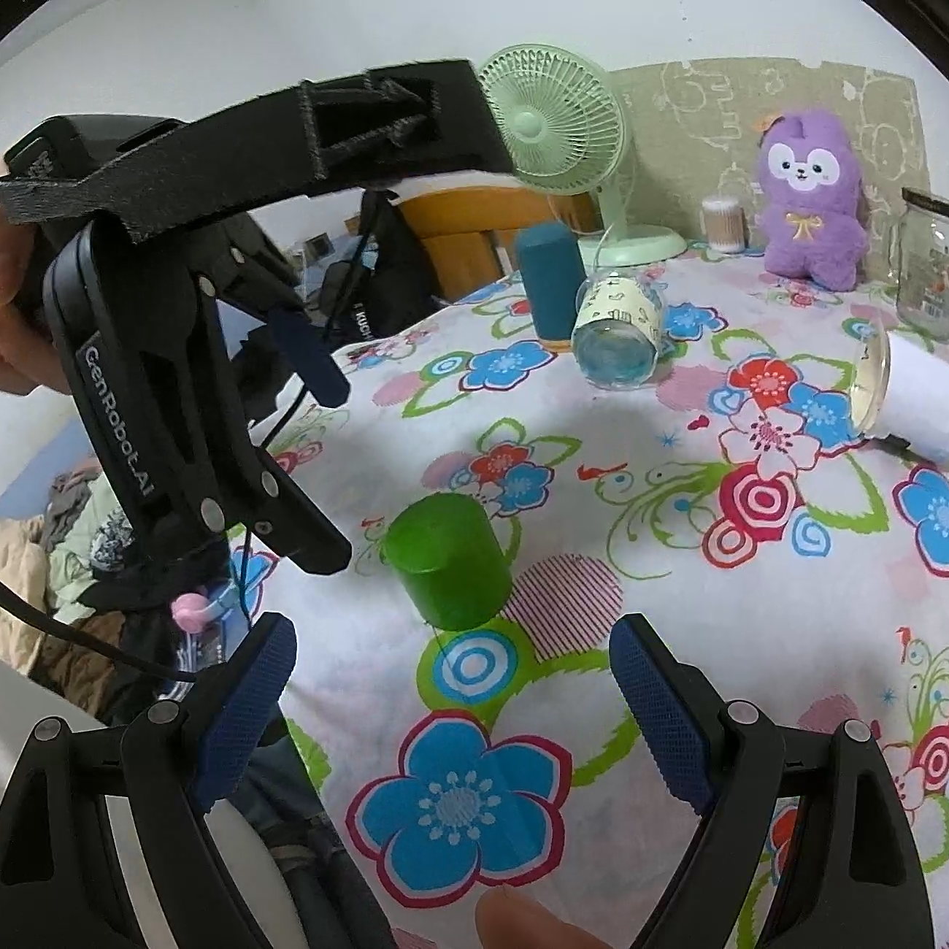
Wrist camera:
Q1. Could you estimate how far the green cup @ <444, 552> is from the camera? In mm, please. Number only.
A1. 190

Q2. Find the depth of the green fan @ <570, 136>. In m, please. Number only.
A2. 0.378

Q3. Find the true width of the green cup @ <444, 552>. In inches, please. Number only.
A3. 1.8

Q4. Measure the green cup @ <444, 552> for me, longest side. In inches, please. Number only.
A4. 2.6

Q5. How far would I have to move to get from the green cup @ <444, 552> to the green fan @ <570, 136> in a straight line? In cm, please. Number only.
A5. 49.6

